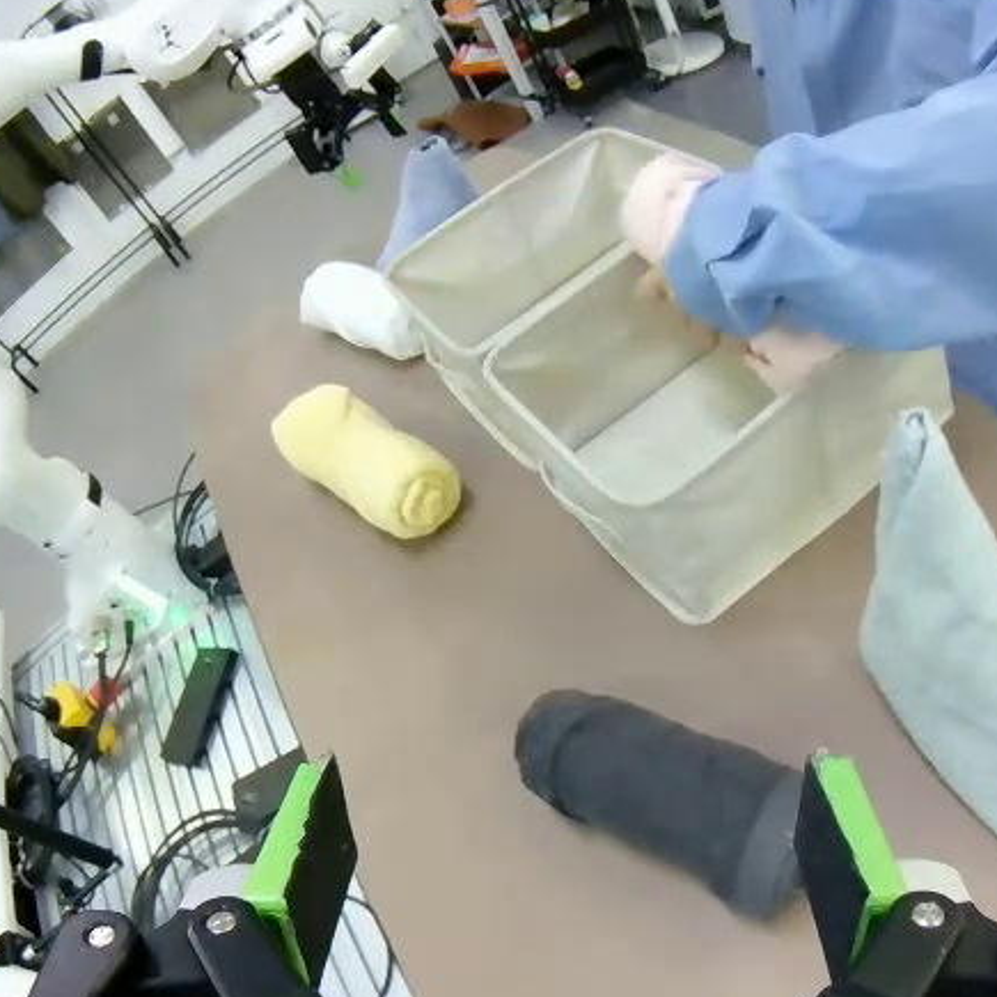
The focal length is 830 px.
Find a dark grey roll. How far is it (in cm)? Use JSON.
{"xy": [695, 798], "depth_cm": 44.1}
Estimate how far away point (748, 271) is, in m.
0.406
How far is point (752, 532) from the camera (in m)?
0.537
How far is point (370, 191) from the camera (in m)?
3.245
